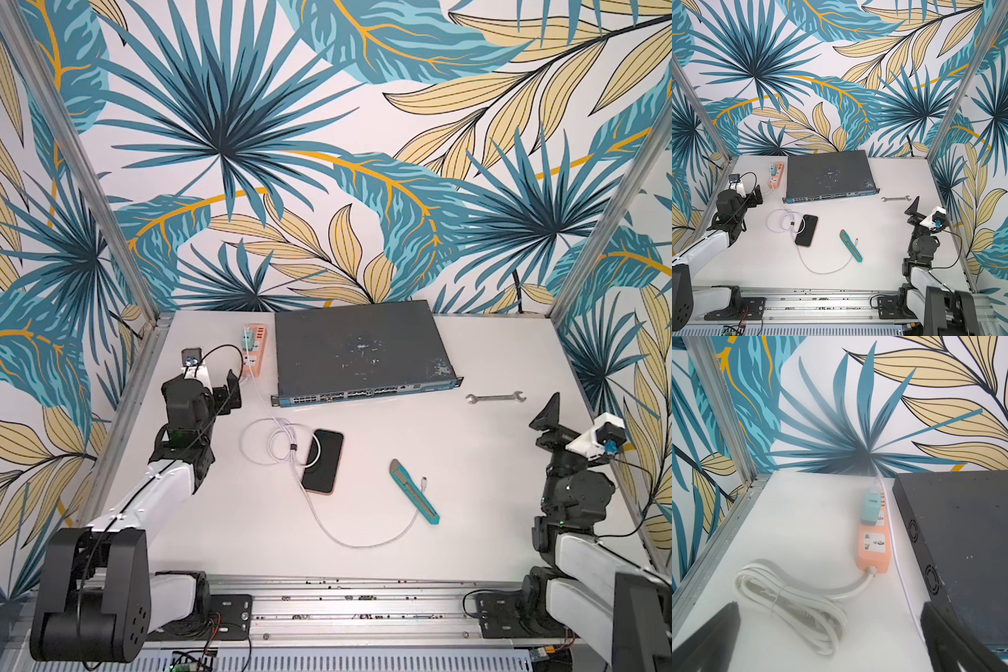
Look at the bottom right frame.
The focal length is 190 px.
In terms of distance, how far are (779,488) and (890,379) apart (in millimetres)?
308

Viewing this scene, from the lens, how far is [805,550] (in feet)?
1.062

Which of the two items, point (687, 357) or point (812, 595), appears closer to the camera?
point (812, 595)

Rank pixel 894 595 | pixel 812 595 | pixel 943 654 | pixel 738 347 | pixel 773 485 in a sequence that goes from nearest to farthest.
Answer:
1. pixel 943 654
2. pixel 812 595
3. pixel 894 595
4. pixel 738 347
5. pixel 773 485

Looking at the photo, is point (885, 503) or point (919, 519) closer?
point (919, 519)

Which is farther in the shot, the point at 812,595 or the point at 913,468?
the point at 913,468

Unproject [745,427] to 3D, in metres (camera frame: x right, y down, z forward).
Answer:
(-0.225, -0.169, 0.433)

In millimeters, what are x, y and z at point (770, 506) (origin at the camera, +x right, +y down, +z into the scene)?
(-150, 5, 395)

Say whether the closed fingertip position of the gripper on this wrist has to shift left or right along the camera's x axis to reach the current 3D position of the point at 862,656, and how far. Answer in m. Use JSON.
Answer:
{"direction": "right", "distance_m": 0.031}

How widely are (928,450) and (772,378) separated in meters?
0.359

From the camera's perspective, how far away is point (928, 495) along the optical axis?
35.4 centimetres

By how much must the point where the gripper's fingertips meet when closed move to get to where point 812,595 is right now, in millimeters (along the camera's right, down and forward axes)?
(-29, 58, 139)

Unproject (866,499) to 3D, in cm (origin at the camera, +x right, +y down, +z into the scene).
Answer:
(4.1, -0.7, 29.7)

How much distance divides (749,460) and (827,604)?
1.323ft

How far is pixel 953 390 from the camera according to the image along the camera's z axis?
357 millimetres

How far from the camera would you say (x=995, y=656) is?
65 millimetres

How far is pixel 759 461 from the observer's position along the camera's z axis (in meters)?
0.490

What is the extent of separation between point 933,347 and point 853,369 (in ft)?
0.442

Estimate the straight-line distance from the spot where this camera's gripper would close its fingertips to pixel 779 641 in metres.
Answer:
0.189

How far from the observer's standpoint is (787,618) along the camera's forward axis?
0.733 feet

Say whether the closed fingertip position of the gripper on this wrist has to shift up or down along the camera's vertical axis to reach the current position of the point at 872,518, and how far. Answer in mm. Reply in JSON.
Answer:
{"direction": "up", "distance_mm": 29}

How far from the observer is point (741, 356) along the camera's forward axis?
343 mm

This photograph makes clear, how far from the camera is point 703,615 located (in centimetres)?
24.8

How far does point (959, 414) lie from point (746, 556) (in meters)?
0.471

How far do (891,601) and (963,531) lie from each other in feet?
0.486

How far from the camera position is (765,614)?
252 mm

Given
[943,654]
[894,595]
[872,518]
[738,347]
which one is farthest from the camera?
[738,347]
